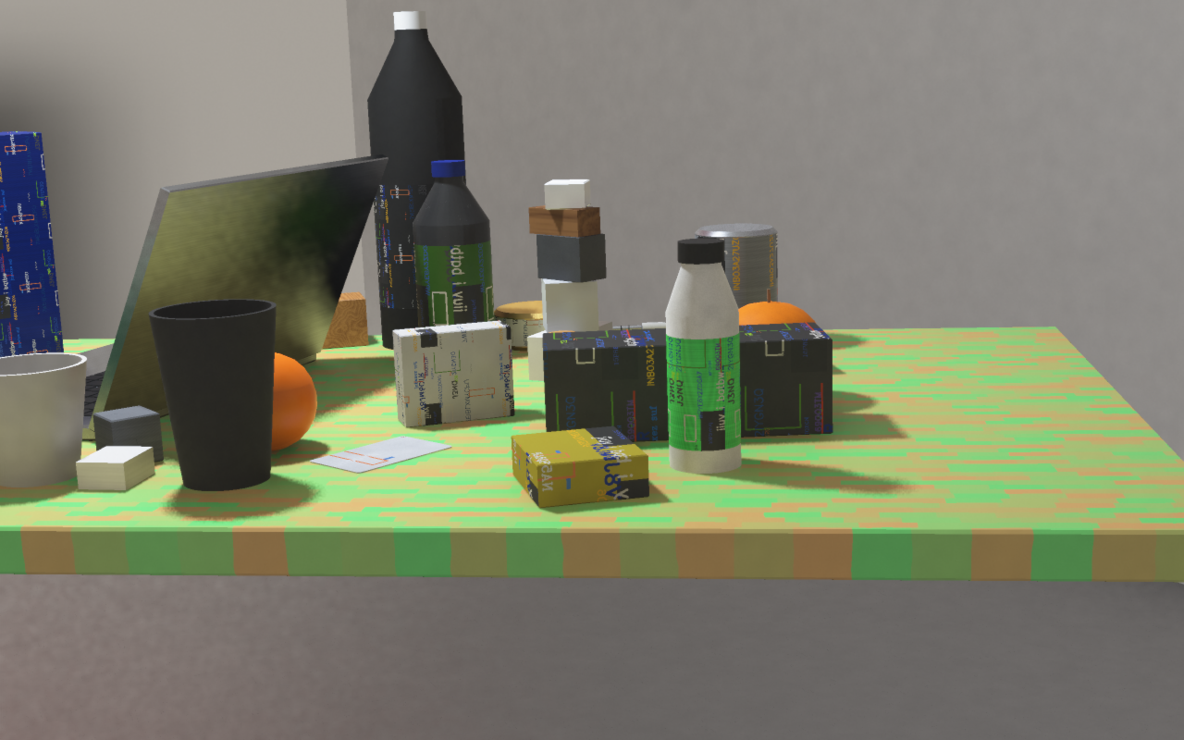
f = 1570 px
Looking through the camera, the spot at pixel [746, 418] is about 1.10 m away.
The straight-line distance between the cup @ [218, 388] and the spot at pixel [93, 383] is 0.36 m.
The distance between the lens and the card @ [380, 454] is 1.09 m.
The range offset of the spot at pixel [653, 67] beyond the spot at pixel [746, 737] is 1.90 m.
Along the camera's viewing axis, the cup @ [218, 388] is 0.99 m out.
From the camera's viewpoint, the closer of the box @ [637, 388] and the spot at pixel [330, 577] is the box @ [637, 388].
Of the two, the spot at pixel [93, 383] and the spot at pixel [1160, 183], the farther is the spot at pixel [1160, 183].
